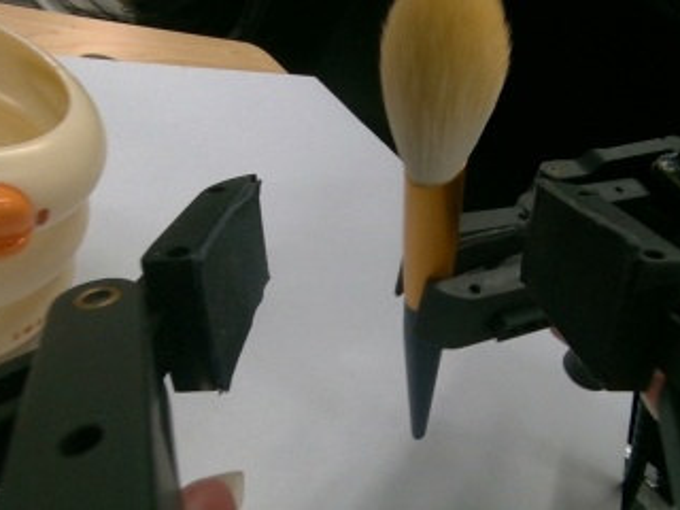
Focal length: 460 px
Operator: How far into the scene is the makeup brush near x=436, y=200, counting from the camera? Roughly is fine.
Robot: Approximately 10cm.
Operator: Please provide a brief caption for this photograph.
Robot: Robotic grippers near a white tabletop
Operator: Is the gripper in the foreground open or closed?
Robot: The gripper is open, with a clear gap between its two dark jaws.
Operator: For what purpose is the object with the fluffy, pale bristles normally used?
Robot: It is normally used for applying cosmetics, such as powder, to the face.
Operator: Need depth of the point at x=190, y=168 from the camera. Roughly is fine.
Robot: About 33cm.
